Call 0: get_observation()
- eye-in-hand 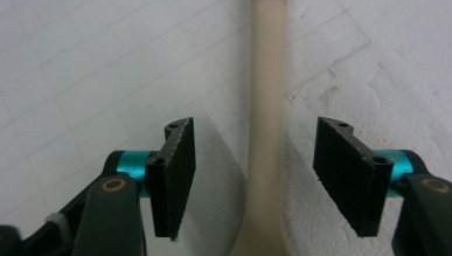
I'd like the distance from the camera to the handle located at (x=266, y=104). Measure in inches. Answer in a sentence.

The camera is 4.5 inches from the handle located at (x=266, y=104).

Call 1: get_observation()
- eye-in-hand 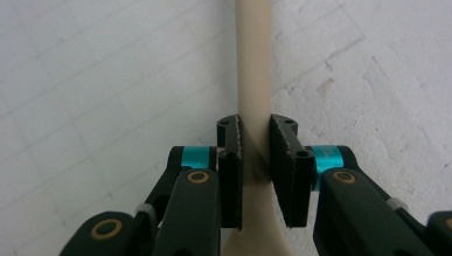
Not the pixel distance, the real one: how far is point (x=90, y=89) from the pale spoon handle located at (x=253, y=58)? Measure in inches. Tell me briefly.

approx 3.2 inches

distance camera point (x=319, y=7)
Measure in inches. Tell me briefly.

Looks like 5.0 inches.

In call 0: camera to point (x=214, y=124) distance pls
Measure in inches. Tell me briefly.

Somewhere near 4.6 inches.

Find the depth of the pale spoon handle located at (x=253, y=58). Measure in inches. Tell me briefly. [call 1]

Approximately 3.9 inches.

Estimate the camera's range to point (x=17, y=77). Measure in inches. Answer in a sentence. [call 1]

Its depth is about 4.9 inches.

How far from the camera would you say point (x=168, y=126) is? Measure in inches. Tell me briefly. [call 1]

Depth: 4.7 inches.

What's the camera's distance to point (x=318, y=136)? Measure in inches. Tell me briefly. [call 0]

Roughly 3.5 inches from the viewpoint.

